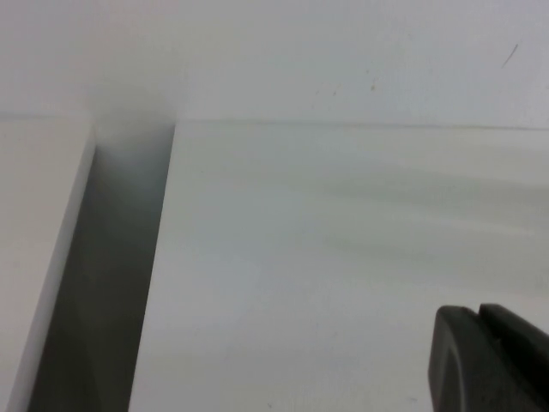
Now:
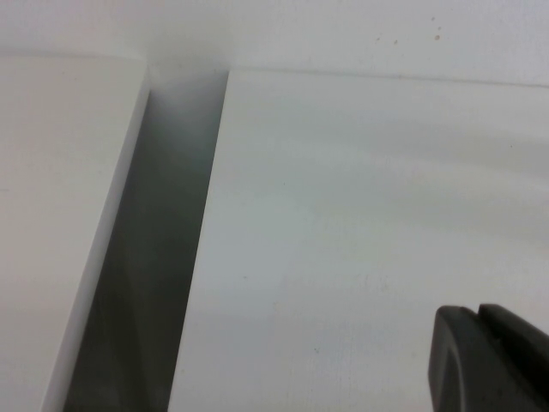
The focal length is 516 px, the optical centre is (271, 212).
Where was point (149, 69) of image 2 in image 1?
[94, 124]
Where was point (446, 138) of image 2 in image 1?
[387, 182]
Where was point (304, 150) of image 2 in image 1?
[251, 200]
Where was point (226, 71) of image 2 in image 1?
[172, 124]
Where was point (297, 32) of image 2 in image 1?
[240, 85]
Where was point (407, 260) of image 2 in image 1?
[355, 305]
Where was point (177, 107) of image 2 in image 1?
[124, 161]
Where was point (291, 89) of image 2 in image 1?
[237, 140]
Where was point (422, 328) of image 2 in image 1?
[373, 374]
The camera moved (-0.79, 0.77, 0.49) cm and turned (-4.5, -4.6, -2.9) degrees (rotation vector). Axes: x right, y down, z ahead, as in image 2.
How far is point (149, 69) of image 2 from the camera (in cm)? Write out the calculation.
Match in image 1: (94, 124)
Lens distortion: small
Without the rotation = (94, 124) rotated by (4.5, 4.6, 2.9) degrees = (142, 76)
Disparity in x = 142 - 149 = -7 px, too small to triangulate
Estimated depth ≈ 57.3 cm
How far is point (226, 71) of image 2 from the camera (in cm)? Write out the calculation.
Match in image 1: (172, 124)
Lens distortion: small
Without the rotation = (172, 124) rotated by (4.5, 4.6, 2.9) degrees = (219, 79)
Disparity in y = 79 - 71 = 8 px, too small to triangulate
Estimated depth ≈ 57.2 cm
